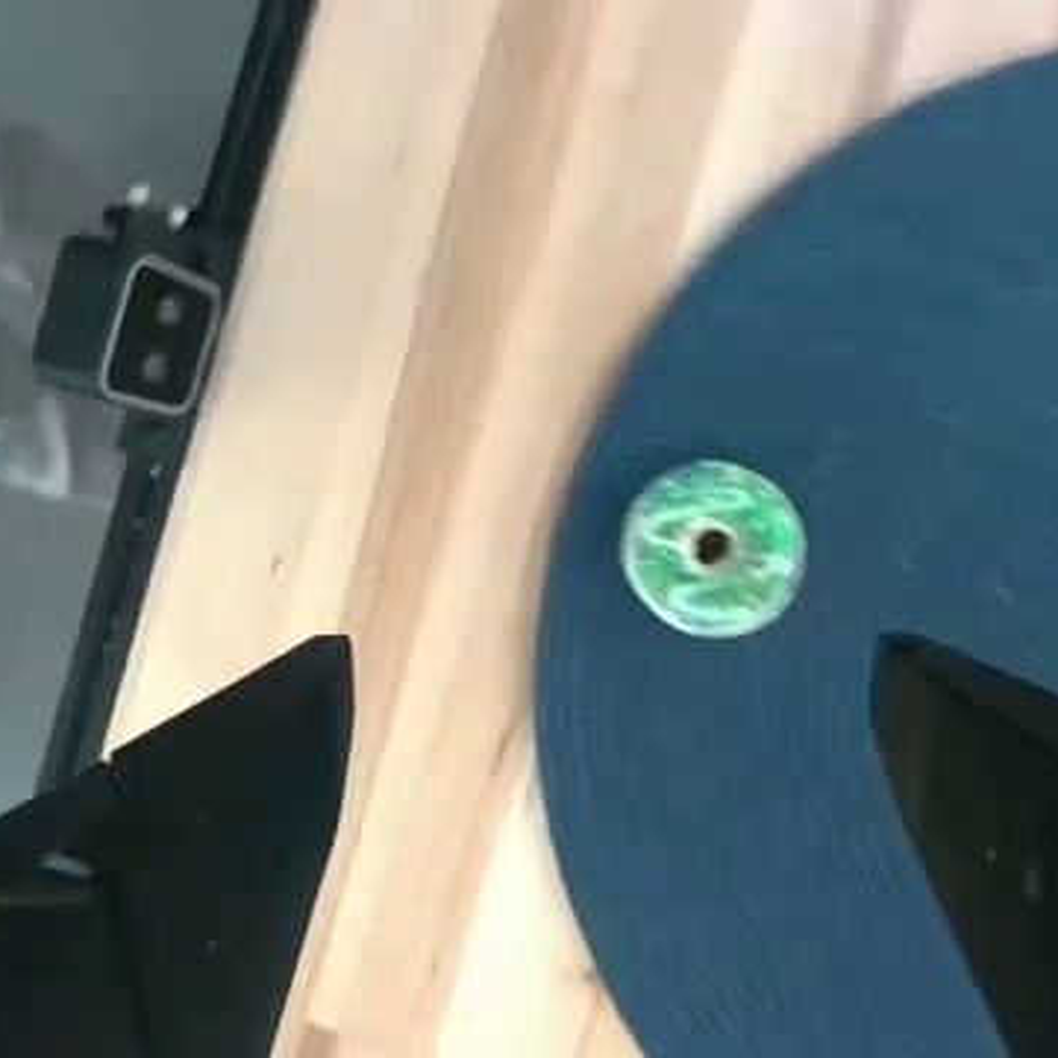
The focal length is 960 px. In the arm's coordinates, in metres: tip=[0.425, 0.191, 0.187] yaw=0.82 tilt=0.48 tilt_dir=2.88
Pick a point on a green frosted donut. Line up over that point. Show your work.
Green frosted donut: pixel (715, 530)
Going straight down, the gripper lands at: (720, 623)
Error right in the image ≈ -0.002 m
Error up in the image ≈ 0.027 m
Image right, in the arm's axes = (cos(yaw), sin(yaw)) = (cos(0.82), sin(0.82)) = (0.682, 0.731)
Image up, in the arm's axes = (-sin(yaw), cos(yaw)) = (-0.731, 0.682)
Move = error right × image right + error up × image up = -0.002 × (0.682, 0.731) + 0.027 × (-0.731, 0.682) = (-0.021, 0.017) m
Target = tip + move = (0.425, 0.191) + (-0.021, 0.017) = (0.404, 0.208) m
Distance to move = √((-0.021)² + 0.017²) = 0.027 m
Lined up to begin with (within 0.02 m)? 0.027 ≥ 0.02, so no
